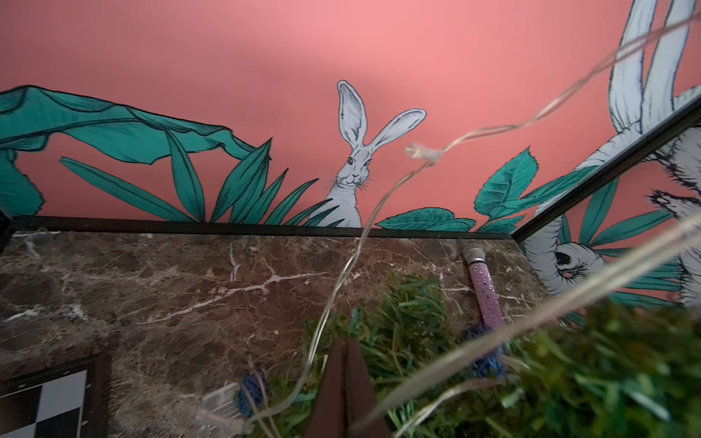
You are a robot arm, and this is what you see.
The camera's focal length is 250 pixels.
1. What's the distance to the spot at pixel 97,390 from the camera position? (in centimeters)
around 26.5 cm
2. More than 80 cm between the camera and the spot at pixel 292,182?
no
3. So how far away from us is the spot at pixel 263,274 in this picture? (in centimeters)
around 43.5 cm
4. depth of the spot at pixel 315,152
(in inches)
around 16.5 in
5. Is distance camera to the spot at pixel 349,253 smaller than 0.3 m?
no
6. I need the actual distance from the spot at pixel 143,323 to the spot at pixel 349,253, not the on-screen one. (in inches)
around 13.8 in
